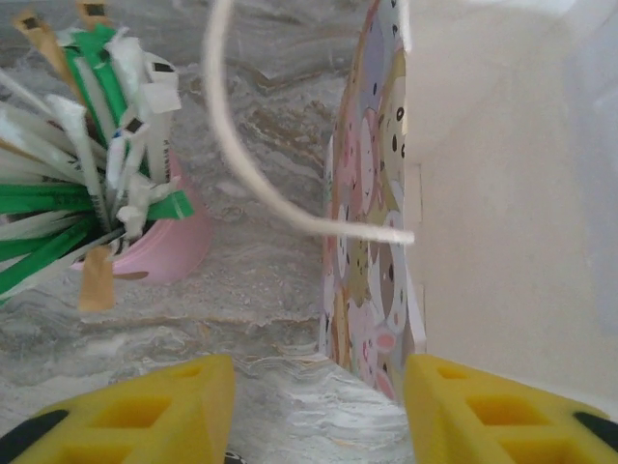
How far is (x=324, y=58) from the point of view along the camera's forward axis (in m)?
0.452

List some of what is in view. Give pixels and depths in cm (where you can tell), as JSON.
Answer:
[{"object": "string handle", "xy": [246, 174]}, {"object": "pink cup", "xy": [164, 247], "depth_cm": 27.0}]

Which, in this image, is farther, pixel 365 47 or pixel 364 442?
pixel 364 442

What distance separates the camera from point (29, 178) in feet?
0.763

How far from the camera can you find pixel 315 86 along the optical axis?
44.3cm

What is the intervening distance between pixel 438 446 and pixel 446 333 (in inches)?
11.73

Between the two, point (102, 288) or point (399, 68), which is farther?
point (102, 288)

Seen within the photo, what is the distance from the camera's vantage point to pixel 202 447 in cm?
7.1

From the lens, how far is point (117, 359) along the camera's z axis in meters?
0.357

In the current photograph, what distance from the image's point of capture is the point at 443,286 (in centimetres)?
35.6

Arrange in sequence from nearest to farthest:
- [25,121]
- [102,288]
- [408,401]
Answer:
[408,401], [102,288], [25,121]

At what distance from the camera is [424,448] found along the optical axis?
7.8cm

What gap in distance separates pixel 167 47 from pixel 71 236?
0.952 ft

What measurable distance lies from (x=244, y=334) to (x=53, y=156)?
0.228m

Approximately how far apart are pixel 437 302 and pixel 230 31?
15.14 inches

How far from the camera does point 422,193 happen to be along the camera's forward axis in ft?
1.372

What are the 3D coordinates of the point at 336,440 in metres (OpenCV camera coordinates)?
(0.022, 0.201, 0.364)

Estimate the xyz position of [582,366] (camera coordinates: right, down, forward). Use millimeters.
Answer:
(138, 69, 192)
